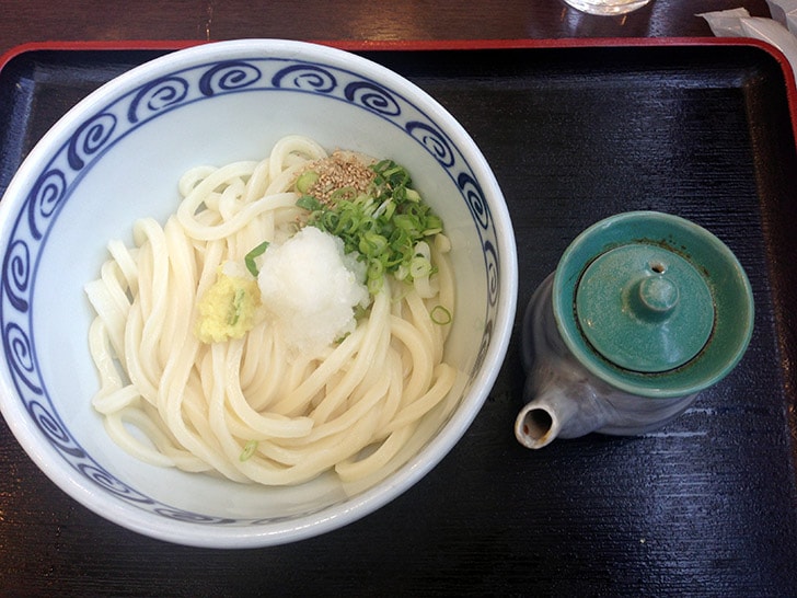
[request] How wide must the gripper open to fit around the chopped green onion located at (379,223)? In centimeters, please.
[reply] 4.2 cm
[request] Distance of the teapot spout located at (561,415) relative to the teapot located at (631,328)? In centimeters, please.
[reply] 4.4 cm
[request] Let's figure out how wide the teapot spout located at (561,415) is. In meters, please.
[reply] 0.021 m
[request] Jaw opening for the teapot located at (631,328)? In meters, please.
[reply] 0.076 m
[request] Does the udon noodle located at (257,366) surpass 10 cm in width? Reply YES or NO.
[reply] YES
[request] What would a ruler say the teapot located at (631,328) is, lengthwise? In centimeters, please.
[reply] 10.9 cm
